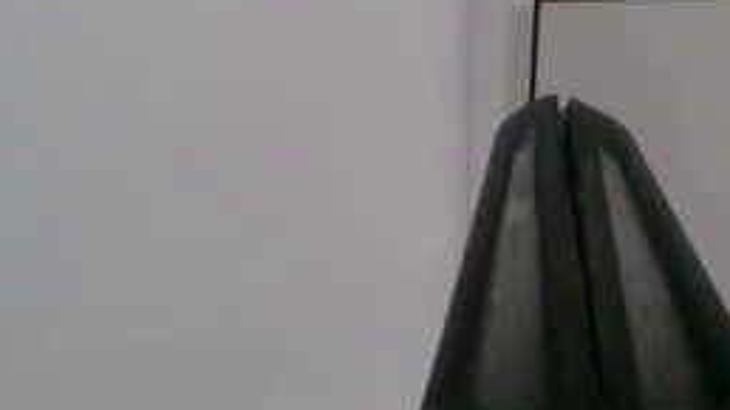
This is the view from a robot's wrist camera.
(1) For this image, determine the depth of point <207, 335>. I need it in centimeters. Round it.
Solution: Roughly 87 cm
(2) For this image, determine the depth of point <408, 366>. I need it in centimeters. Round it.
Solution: Roughly 88 cm
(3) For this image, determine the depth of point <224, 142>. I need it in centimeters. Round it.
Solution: Roughly 73 cm
